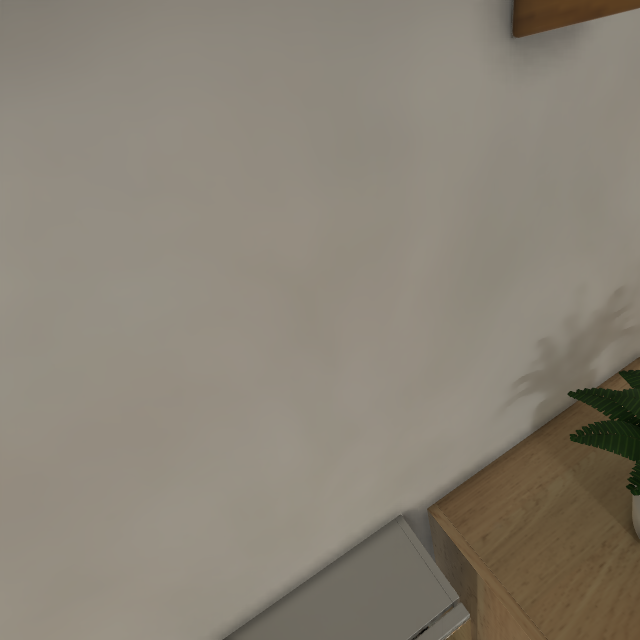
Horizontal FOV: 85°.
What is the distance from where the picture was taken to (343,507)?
491 mm

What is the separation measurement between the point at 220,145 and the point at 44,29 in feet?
0.319

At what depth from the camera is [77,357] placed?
9.88 inches

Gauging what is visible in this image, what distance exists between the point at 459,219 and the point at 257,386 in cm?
26.2

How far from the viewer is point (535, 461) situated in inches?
24.62

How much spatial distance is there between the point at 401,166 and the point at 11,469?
39.3 cm

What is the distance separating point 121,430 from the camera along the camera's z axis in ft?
0.954

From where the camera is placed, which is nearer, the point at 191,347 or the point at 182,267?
the point at 182,267

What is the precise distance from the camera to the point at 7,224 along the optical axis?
203 millimetres

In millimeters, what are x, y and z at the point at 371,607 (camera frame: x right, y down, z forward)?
(72, 402, 487)

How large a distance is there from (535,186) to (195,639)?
2.338 feet

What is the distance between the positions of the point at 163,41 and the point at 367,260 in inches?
8.33

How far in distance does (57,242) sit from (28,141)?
0.184ft

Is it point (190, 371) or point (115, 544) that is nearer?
point (190, 371)

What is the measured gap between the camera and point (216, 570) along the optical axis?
16.79 inches

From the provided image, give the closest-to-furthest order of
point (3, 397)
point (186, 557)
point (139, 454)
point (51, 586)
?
point (3, 397) < point (139, 454) < point (51, 586) < point (186, 557)

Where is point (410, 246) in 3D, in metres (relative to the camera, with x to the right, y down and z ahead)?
(0.089, -0.072, 0.341)

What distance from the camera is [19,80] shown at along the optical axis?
0.180 m

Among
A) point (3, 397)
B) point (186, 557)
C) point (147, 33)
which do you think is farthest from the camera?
point (186, 557)

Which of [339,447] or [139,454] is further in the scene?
[339,447]

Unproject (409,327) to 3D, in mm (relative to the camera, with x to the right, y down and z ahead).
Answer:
(100, 8, 390)

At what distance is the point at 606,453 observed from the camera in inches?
23.85

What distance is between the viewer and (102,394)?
271mm
